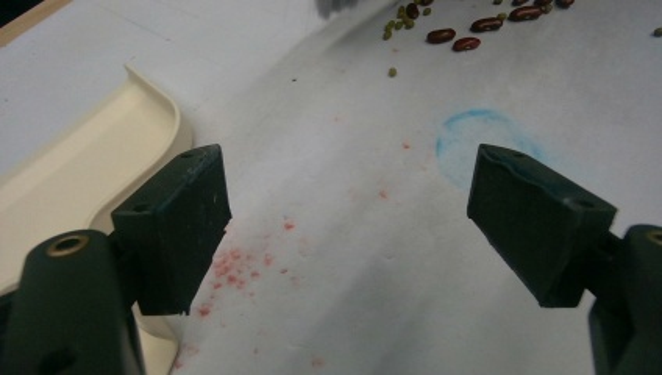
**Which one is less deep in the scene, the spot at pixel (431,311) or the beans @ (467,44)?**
The spot at pixel (431,311).

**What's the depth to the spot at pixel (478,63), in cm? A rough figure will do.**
19cm.

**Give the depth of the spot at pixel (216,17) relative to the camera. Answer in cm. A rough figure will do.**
26cm.

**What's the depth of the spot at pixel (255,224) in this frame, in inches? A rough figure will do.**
6in.

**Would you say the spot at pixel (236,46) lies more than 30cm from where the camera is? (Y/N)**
N.

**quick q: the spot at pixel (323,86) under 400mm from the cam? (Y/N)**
Y.

